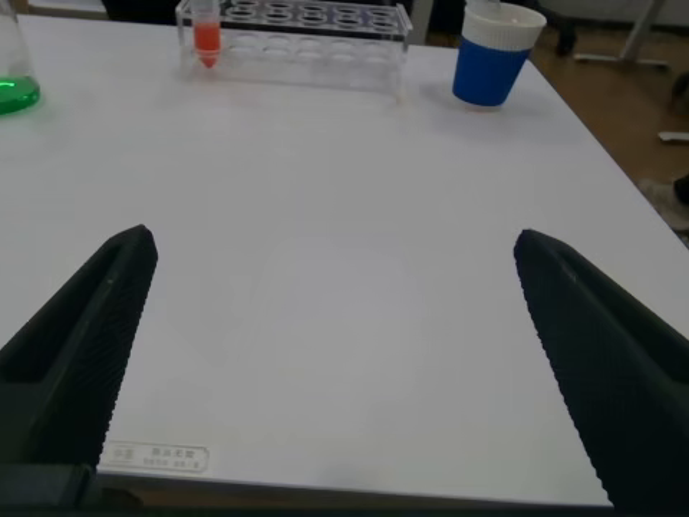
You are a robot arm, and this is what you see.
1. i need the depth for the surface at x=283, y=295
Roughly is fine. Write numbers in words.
twenty-nine centimetres
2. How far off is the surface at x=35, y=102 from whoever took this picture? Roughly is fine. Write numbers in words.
forty-two centimetres
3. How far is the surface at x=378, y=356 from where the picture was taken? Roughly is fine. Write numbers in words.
twenty-seven centimetres
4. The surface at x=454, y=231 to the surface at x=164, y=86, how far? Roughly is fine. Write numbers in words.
thirty-four centimetres
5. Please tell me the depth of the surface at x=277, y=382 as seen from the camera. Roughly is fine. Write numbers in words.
twenty-five centimetres
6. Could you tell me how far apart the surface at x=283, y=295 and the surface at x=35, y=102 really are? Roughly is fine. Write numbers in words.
thirty-four centimetres
